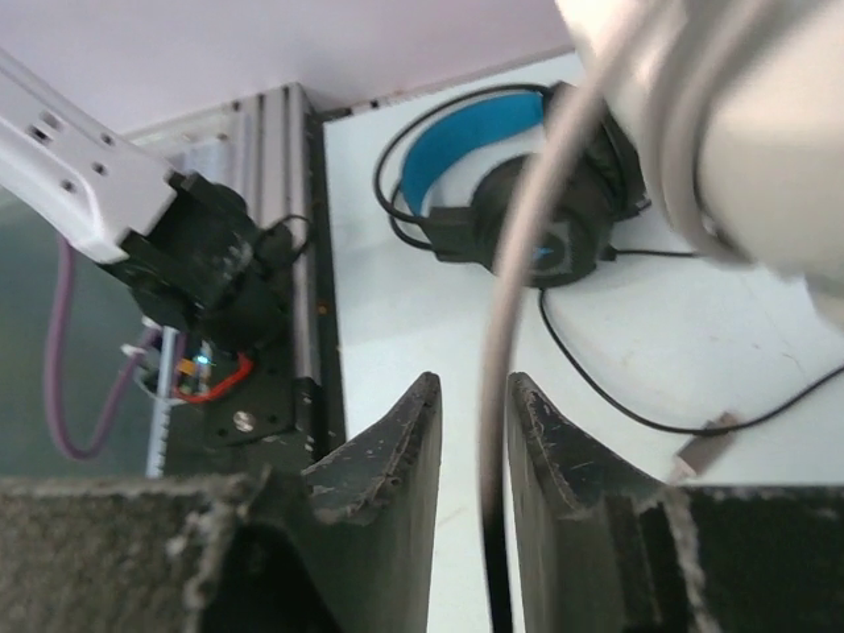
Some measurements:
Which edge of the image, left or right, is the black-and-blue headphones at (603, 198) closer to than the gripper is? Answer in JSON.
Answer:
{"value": "right"}
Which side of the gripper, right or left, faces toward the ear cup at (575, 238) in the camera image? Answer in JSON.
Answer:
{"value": "right"}
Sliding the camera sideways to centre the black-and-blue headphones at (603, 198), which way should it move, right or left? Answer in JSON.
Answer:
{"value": "right"}
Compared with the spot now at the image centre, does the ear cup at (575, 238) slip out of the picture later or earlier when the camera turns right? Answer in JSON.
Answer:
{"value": "later"}
